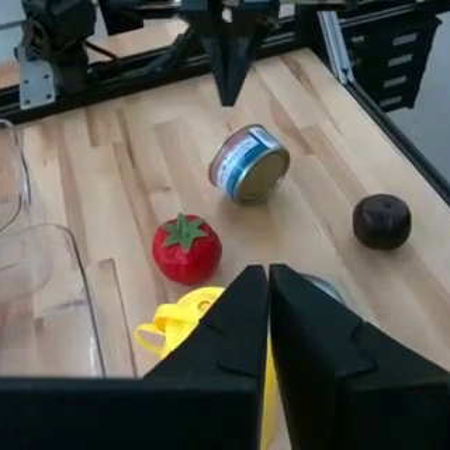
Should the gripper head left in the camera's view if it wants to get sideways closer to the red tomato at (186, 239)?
yes
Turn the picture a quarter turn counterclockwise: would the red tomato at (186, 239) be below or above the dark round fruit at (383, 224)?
below
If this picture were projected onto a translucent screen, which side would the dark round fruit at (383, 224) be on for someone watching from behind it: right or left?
left
